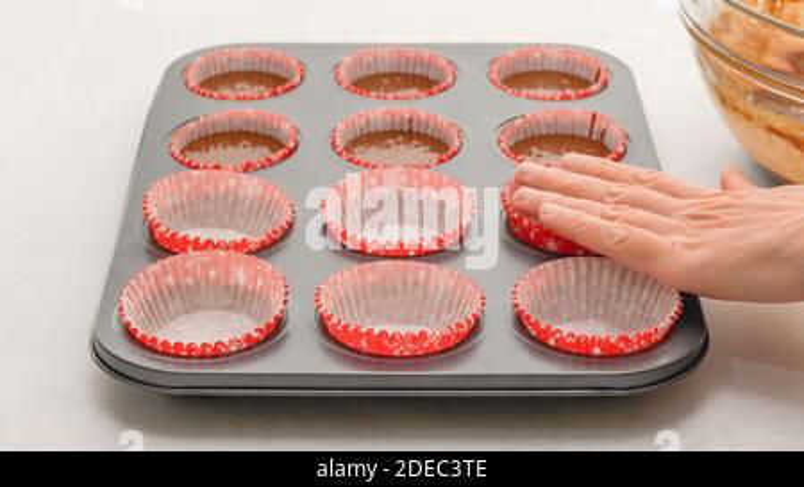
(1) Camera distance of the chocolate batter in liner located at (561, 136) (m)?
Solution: It's 1.06 meters away.
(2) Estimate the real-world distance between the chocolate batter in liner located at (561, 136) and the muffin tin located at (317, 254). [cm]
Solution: 18 centimeters or so.
